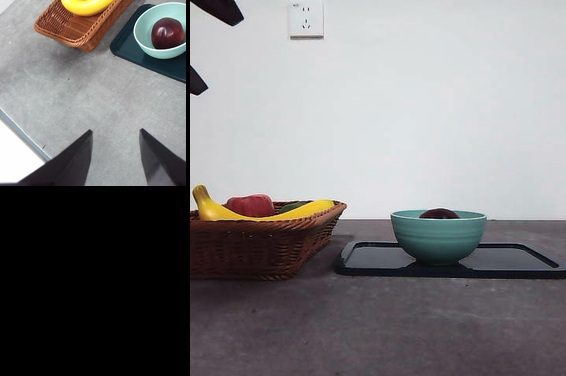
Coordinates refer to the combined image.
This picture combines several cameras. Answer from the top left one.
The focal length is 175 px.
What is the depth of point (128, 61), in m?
0.390
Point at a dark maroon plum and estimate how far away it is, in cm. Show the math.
Location: (167, 32)
Endpoints: (151, 33), (184, 33)
Size in pixels = 184 − 151 = 33 px
Physical size ≈ 5.9 cm
Depth = focal length × physical size ÷ size in pixels = 175 × 5.9 ÷ 33 = 31.3 cm
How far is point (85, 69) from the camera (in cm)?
41.7
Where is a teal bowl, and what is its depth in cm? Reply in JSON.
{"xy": [160, 51], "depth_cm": 30.5}
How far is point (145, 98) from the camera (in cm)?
33.8
